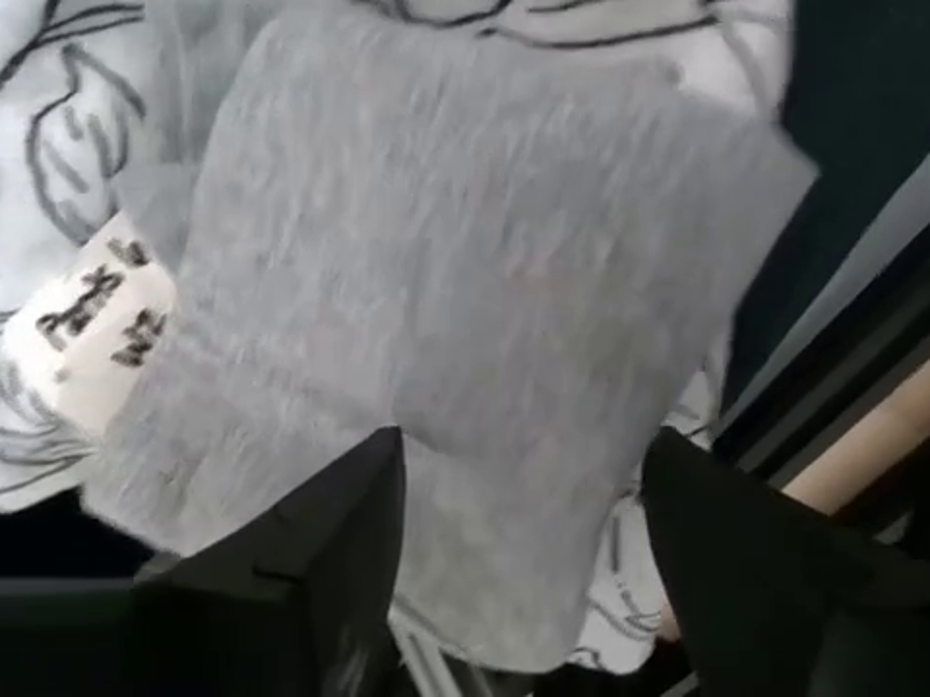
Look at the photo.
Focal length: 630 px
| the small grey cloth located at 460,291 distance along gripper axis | 20 millimetres |
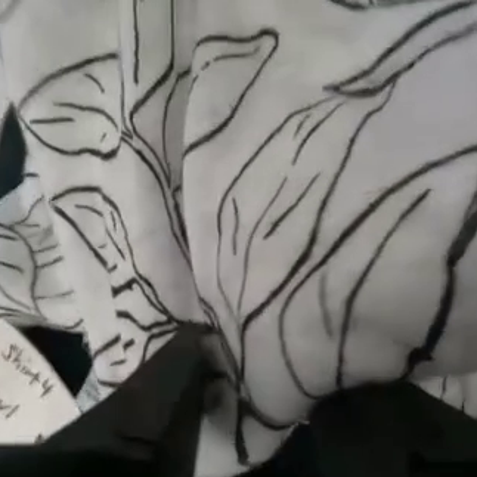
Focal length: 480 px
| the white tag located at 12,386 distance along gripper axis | 55 millimetres |
